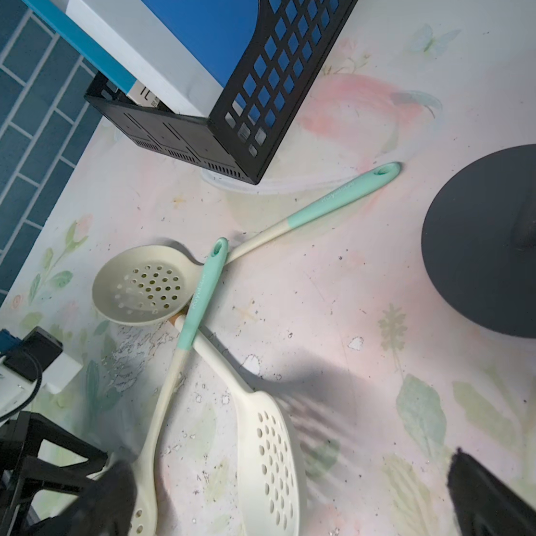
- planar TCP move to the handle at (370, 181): Right: 7.7 cm and up: 3.5 cm
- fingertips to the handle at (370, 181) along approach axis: 24.0 cm
